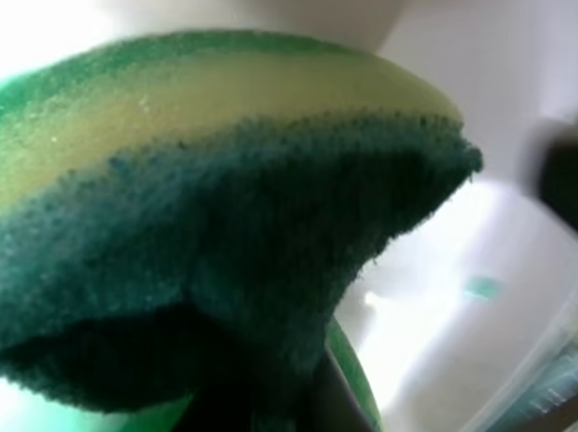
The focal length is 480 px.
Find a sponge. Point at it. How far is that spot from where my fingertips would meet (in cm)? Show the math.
Where the fingertips would meet: pixel (272, 348), depth: about 9.5 cm
Sponge: pixel (187, 207), depth: about 6.8 cm
Ahead = object depth - fingertip depth = 6.8 - 9.5 = -2.7 cm
Right of the fingertips: about -1.2 cm
Down from the fingertips: about -3.0 cm
Distance = sqrt(ahead^2 + right^2 + down^2) = sqrt((-2.7)^2 + (-1.2)^2 + (-3.0)^2) = 4.2 cm
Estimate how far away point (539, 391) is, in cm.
19.9
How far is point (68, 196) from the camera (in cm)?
6.5
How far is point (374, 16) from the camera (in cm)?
8.0
